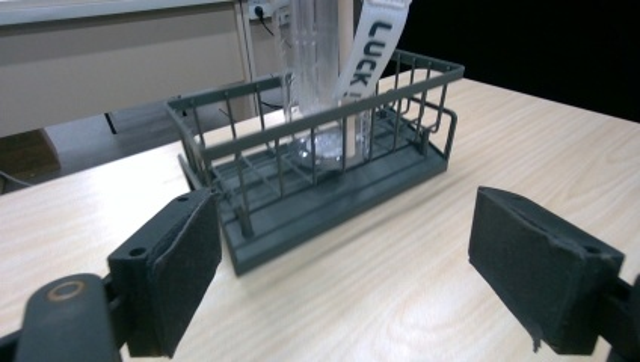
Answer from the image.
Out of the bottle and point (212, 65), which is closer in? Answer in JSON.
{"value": "bottle"}
